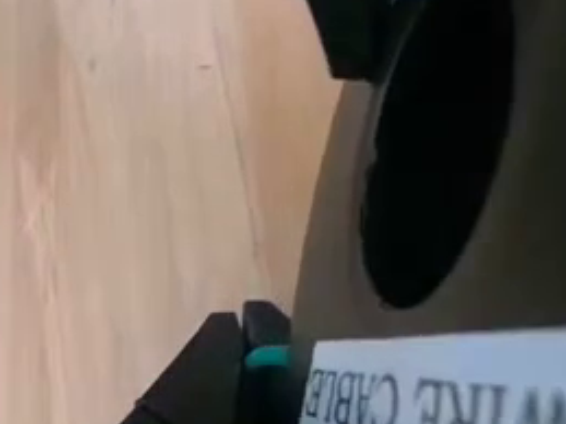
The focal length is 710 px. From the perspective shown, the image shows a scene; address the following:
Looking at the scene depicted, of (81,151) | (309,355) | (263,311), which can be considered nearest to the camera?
(309,355)

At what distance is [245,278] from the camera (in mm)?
115

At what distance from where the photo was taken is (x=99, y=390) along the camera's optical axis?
0.110 meters

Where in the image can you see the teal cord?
(267, 355)

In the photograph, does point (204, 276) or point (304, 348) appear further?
point (204, 276)

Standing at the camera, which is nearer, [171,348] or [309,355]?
[309,355]

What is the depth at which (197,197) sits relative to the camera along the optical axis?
120 mm

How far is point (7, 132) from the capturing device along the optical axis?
0.127 metres

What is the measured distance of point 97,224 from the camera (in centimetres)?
12.0

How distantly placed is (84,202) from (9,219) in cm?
1.4

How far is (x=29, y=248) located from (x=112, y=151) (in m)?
0.023

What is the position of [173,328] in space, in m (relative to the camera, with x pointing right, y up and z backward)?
(-0.018, -0.019, -0.113)

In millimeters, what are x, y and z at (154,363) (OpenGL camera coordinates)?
(-21, -24, -111)

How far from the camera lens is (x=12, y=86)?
131mm

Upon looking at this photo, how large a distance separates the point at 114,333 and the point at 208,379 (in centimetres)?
3.9

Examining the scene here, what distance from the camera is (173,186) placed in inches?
4.77

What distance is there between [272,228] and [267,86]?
27 mm

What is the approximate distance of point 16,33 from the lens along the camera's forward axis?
13.5 cm
